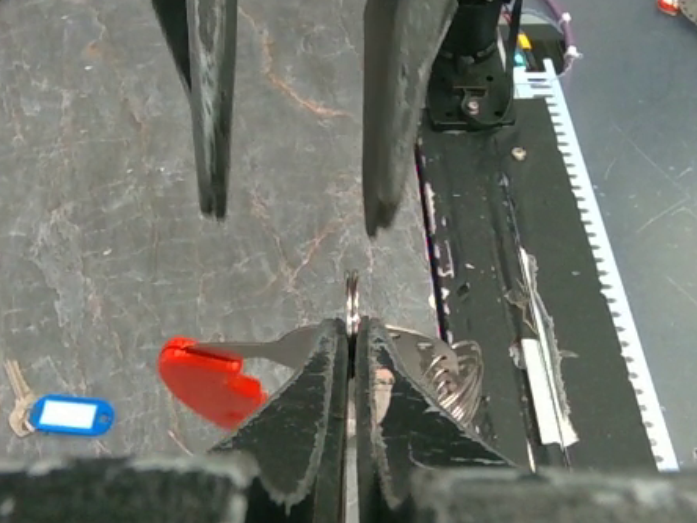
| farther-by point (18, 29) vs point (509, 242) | 4.3 inches |
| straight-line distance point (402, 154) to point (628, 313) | 14.8 inches |
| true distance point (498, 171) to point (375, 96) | 15.8 inches |
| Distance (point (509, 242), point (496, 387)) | 4.4 inches |
